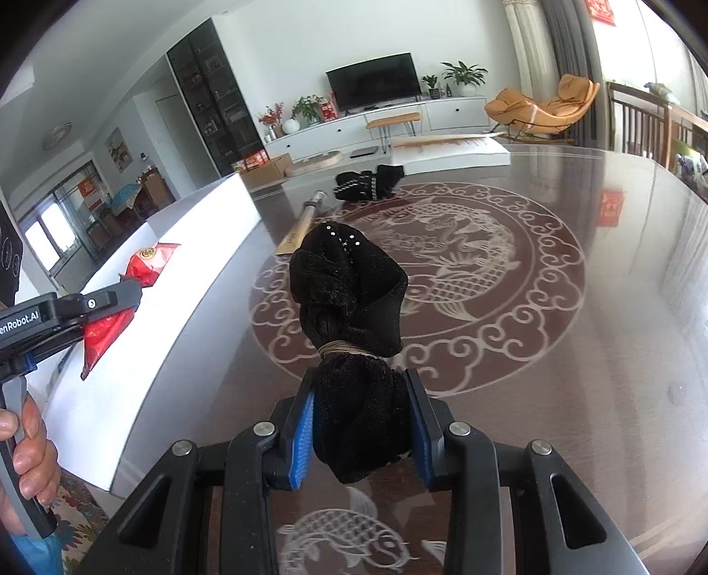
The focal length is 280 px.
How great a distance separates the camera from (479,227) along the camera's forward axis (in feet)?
0.89

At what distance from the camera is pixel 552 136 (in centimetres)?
166.6

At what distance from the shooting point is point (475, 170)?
1.266ft

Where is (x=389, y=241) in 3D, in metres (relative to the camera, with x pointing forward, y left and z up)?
(0.296, -0.038, 0.049)

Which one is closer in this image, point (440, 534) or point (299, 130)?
point (440, 534)

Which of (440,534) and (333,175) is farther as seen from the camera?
(333,175)

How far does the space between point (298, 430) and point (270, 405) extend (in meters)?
0.13

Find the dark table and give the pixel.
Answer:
(602, 356)

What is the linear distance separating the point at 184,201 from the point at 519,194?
21.36 inches

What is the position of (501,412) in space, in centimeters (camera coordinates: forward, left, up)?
(13.4, -8.7, -7.2)

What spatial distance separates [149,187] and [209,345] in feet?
14.31

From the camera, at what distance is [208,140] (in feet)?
9.28

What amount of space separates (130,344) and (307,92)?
3.10 m

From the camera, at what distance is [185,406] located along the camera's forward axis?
205 millimetres

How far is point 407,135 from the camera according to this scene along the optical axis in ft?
7.83

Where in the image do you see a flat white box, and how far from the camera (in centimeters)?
[458, 150], 40.7 centimeters

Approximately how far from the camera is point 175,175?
349.6cm

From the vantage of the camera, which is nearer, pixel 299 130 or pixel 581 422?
pixel 581 422

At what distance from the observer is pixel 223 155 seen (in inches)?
116.28
